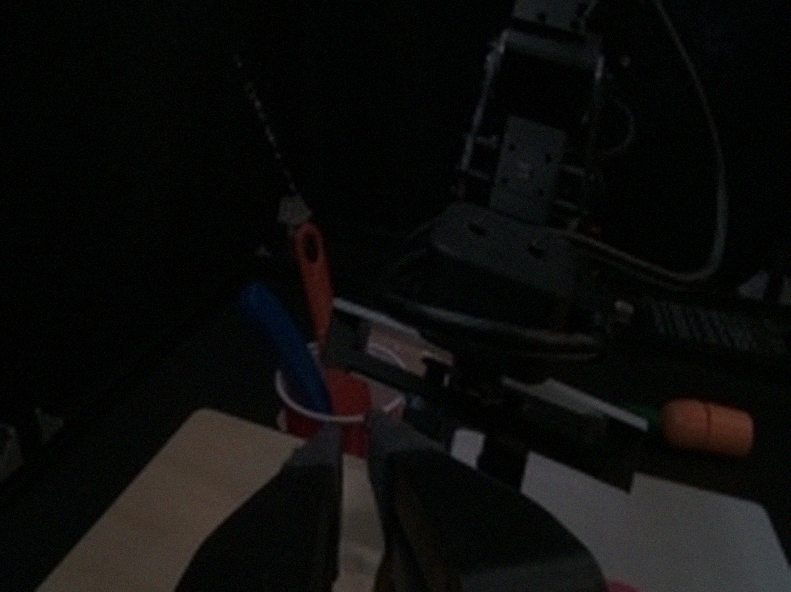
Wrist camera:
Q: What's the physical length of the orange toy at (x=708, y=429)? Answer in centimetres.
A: 8.2 cm.
